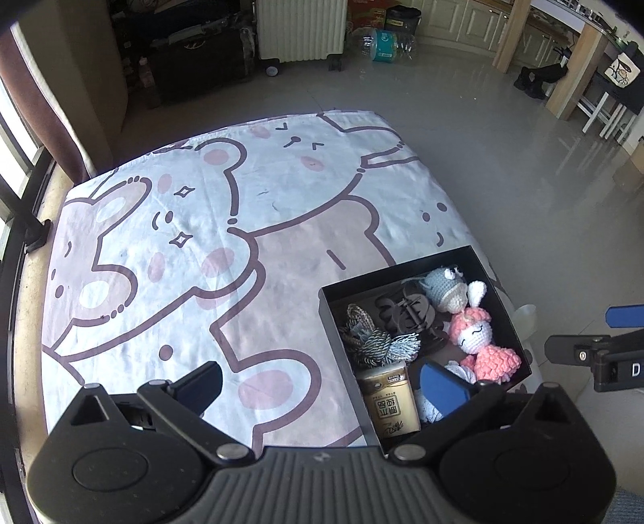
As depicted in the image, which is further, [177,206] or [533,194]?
[533,194]

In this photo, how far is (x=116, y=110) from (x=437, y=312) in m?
1.12

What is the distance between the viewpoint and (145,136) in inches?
30.80

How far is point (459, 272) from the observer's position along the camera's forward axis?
0.34 m

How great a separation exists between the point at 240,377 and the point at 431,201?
39.3 centimetres

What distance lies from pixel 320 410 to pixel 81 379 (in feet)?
1.11

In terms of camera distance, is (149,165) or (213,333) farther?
(149,165)

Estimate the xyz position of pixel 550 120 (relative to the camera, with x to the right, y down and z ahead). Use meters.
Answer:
(1.293, -0.973, 1.094)

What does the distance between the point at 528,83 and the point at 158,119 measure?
2.00m

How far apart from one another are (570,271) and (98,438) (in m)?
0.96

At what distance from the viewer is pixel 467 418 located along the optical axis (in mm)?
72

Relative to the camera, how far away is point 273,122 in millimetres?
519

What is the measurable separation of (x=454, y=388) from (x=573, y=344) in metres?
0.11

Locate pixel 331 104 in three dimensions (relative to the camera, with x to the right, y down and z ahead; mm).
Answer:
(37, -645, 878)

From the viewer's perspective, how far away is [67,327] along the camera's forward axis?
339 millimetres

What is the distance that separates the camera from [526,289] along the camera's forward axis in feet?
1.96

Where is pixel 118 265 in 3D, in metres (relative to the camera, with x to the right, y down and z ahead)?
(-0.310, -0.044, 0.382)

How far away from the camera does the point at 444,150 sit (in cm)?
79.5

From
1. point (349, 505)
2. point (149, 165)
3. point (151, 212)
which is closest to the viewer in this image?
point (349, 505)

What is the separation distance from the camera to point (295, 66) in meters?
1.01

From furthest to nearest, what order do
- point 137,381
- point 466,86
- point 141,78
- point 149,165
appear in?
point 466,86 > point 141,78 > point 149,165 > point 137,381

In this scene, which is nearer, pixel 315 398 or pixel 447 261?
pixel 315 398

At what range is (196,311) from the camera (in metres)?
0.35
